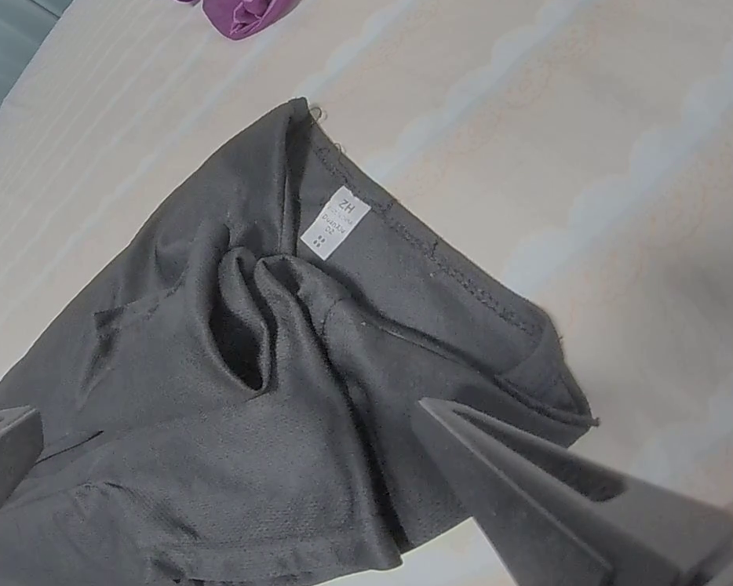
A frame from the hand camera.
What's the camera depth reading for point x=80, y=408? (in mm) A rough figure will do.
about 212 mm
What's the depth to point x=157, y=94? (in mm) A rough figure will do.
about 306 mm
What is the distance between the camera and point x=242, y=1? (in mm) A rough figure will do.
about 239 mm
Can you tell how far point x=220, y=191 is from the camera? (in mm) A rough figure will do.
about 203 mm
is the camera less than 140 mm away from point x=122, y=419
no
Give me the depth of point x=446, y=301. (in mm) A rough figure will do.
about 156 mm
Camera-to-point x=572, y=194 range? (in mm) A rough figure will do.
about 145 mm
